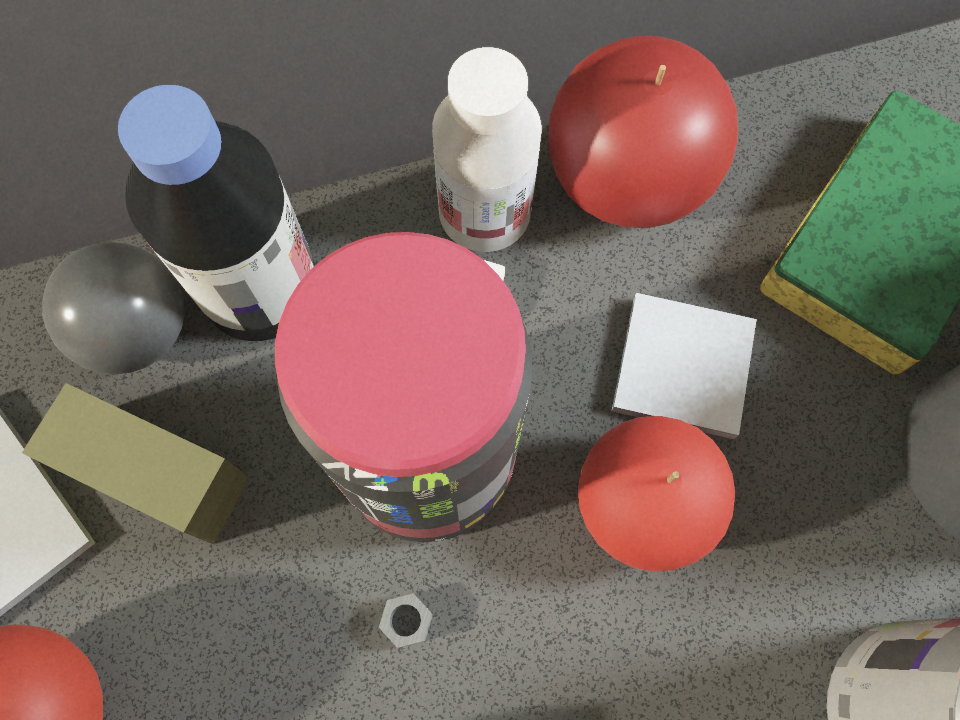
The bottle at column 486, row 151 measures 4 cm across.
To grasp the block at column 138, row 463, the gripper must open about 3 cm.
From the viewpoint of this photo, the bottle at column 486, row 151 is 35 cm away.
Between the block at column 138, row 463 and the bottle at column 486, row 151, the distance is 18 cm.
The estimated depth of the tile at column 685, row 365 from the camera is 40 cm.
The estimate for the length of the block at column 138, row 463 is 8 cm.
